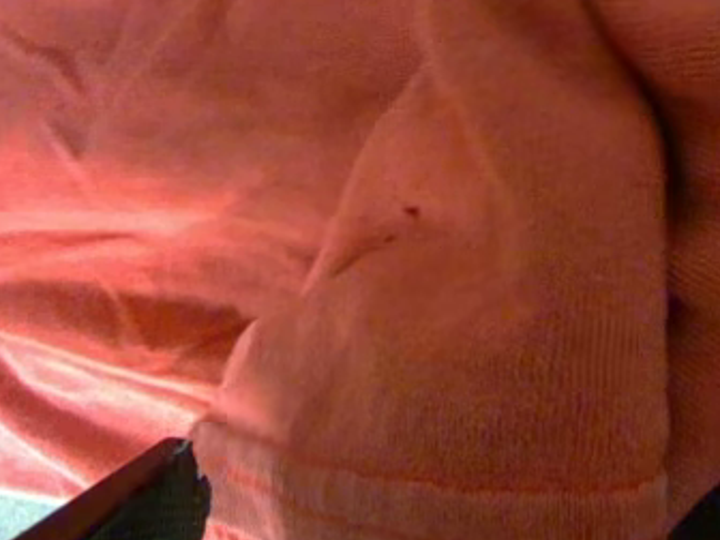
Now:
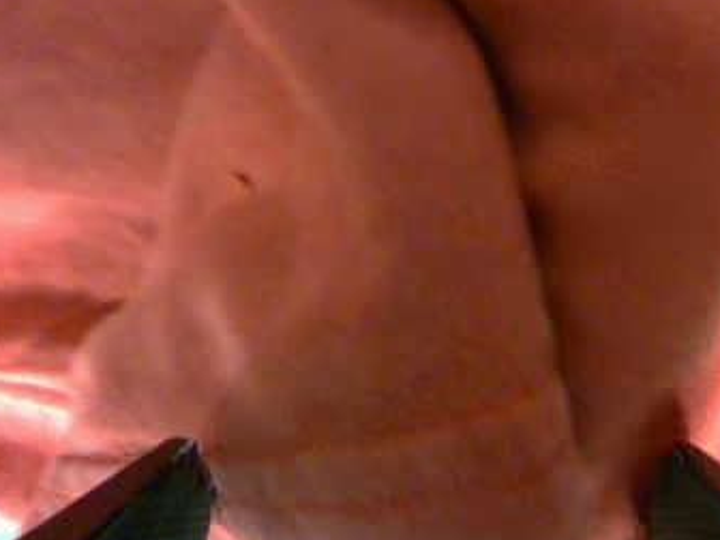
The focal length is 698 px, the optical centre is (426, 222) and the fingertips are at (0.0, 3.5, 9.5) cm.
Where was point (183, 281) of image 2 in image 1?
[334, 299]
